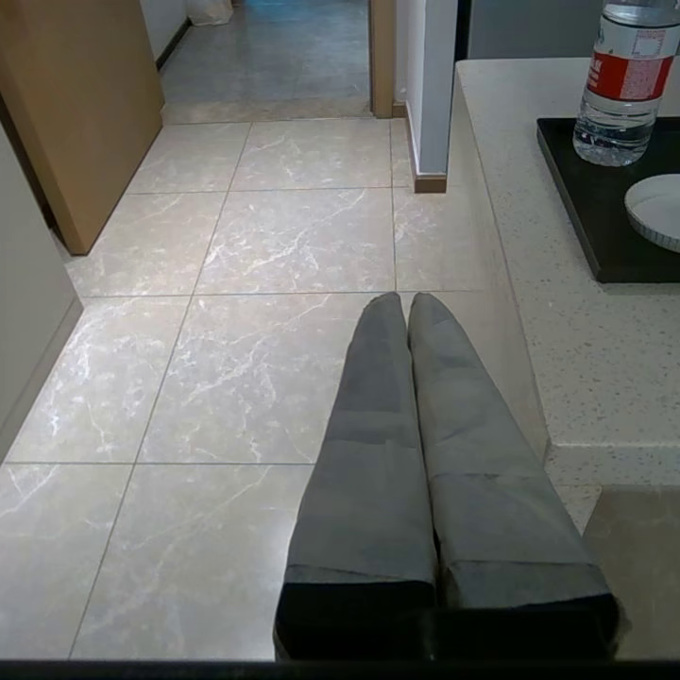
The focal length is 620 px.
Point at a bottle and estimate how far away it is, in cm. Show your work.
Position in the image: (614, 133)
Opposite edges: (591, 65), (663, 88)
Apparent size = √((663 - 591)² + (88 - 65)²) = 76 px
True size ≈ 6.2 cm
Depth = focal length · true size / apparent size = 620 · 6.2 / 76 = 50.6 cm
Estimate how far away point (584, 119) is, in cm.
55.6
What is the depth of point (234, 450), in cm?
143.8
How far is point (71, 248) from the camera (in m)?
2.05
